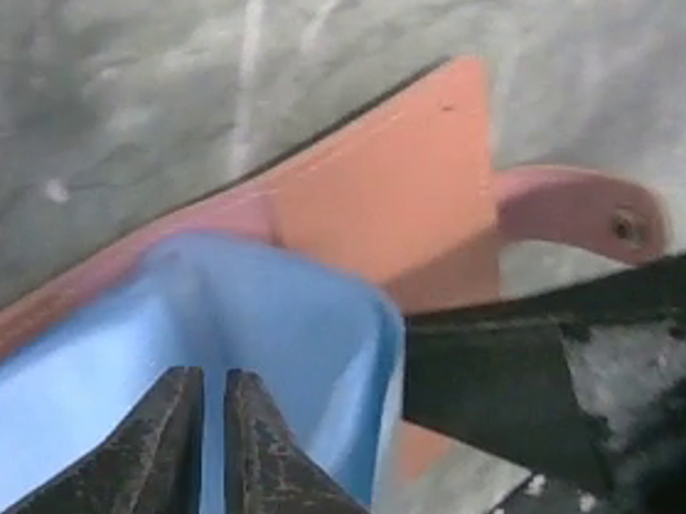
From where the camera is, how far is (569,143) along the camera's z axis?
25.4 centimetres

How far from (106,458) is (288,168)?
9.2cm

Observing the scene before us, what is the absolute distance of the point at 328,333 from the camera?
0.17 meters

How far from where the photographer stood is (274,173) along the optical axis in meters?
0.18

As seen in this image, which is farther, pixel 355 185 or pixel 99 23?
pixel 355 185

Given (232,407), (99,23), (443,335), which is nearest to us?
(232,407)

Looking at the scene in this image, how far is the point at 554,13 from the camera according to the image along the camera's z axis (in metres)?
0.23

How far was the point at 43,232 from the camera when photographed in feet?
0.51

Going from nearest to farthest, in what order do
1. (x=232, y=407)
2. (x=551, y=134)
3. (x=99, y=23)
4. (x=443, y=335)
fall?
(x=232, y=407) → (x=99, y=23) → (x=443, y=335) → (x=551, y=134)

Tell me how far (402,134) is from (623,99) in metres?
0.09

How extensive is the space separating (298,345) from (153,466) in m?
0.07

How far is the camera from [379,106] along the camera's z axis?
0.645 ft

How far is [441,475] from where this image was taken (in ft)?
0.89

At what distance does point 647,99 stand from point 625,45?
2.4cm

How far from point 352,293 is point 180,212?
0.03 metres

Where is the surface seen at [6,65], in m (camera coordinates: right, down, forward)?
(-0.051, -0.029, 0.141)

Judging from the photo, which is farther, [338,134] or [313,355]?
[338,134]

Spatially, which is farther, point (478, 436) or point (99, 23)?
point (478, 436)

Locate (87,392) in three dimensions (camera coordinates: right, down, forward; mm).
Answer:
(-43, 23, 160)

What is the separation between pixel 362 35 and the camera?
0.623 feet

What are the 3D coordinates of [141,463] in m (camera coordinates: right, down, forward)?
(-0.021, 0.022, 0.100)

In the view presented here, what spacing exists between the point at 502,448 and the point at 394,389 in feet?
0.11

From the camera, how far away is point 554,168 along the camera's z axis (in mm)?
241
